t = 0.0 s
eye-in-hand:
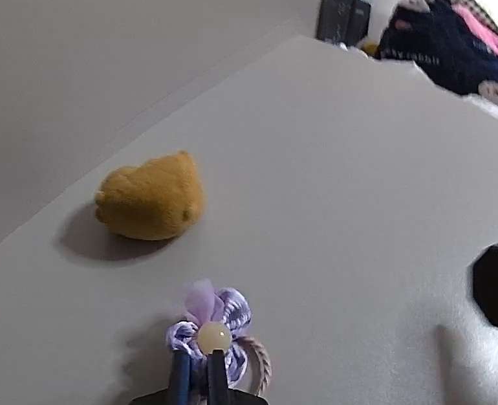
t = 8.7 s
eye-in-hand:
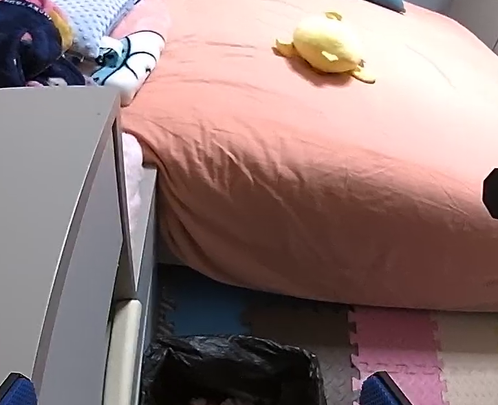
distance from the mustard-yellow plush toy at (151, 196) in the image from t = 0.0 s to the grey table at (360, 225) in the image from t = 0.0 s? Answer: About 99 millimeters
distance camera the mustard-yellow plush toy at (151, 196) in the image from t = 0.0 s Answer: About 160 millimeters
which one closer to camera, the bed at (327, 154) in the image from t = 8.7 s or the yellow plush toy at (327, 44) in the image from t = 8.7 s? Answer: The bed
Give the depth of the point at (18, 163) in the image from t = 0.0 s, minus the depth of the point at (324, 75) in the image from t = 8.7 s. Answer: -810 millimeters
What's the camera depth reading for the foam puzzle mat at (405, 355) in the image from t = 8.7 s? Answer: About 982 millimeters
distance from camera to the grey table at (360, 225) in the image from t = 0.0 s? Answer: About 189 millimeters
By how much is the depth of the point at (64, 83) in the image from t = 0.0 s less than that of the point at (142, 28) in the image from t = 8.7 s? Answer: 661 millimeters
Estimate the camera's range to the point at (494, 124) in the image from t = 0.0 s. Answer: About 299 millimeters
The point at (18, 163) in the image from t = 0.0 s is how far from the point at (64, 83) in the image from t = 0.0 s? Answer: About 41 millimeters
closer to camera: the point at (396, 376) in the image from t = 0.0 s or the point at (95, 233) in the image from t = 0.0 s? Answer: The point at (396, 376) in the image from t = 0.0 s
